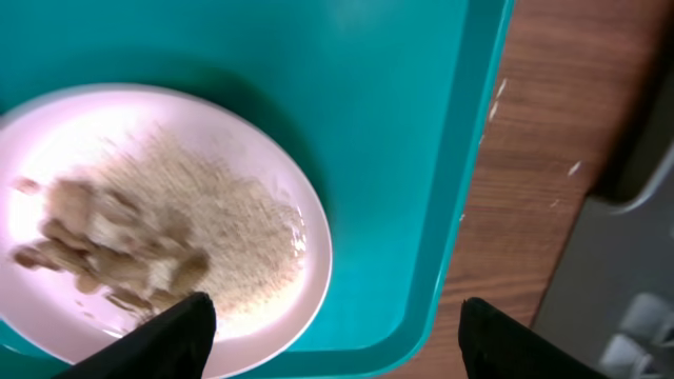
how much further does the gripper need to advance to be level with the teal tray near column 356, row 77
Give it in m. 0.115 metres
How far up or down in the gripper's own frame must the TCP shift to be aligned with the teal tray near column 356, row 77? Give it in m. up by 0.047 metres
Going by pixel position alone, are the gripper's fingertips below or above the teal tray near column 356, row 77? below
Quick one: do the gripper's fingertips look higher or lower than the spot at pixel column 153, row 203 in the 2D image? lower
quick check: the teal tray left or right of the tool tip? right
